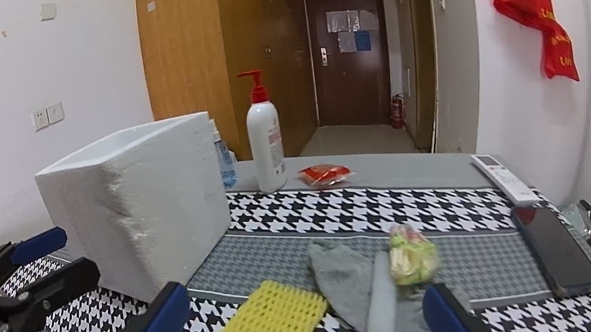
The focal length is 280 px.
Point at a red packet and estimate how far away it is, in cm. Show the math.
Position in the image: (325, 173)
Edges: (298, 176), (349, 176)
Size in the image = 349 - 298 = 51 px
Physical size ≈ 8.9 cm
Distance = focal length * physical size / size in the image = 280 * 8.9 / 51 = 48.9 cm
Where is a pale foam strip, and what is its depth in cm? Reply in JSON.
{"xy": [382, 304], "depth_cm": 22.1}
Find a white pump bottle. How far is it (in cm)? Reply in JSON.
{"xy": [264, 144], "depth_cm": 42.5}
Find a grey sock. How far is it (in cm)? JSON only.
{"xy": [347, 295], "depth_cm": 24.3}
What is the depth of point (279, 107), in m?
2.25
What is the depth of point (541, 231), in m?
0.26
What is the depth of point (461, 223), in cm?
32.4
